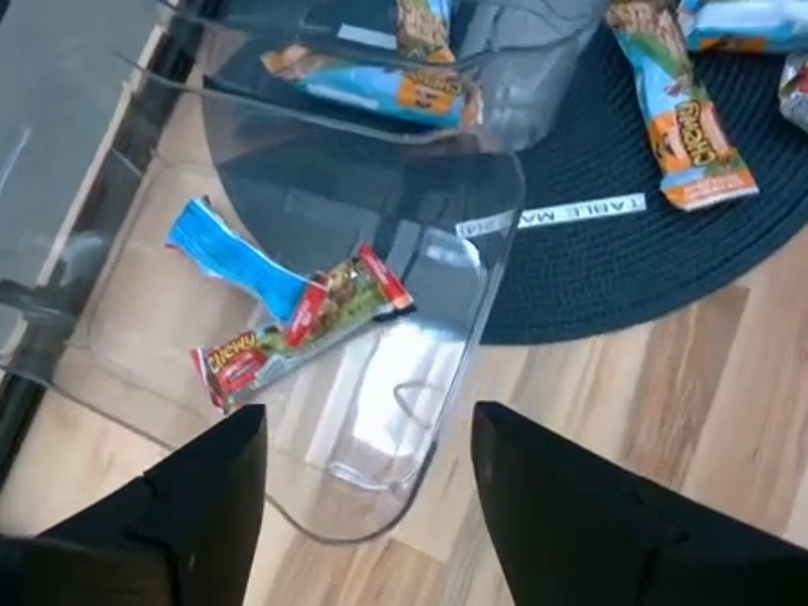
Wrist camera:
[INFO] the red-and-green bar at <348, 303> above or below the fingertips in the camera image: above
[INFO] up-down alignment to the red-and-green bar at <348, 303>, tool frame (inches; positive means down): 1.5
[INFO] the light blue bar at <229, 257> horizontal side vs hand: left
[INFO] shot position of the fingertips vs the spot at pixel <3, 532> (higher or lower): higher
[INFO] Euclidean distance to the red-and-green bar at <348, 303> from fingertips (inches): 8.0
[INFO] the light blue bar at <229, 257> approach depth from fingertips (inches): 8.9
